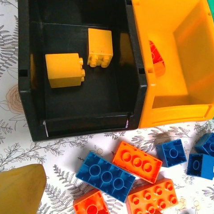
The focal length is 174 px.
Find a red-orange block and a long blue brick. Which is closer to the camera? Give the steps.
Red-orange block: at (137, 162), depth ~ 23.2 cm
Long blue brick: at (104, 175), depth ~ 20.5 cm
Compare the depths: 20.5 < 23.2
Answer: long blue brick
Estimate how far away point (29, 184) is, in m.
0.081
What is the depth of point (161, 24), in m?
0.286
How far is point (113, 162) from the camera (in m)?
0.217
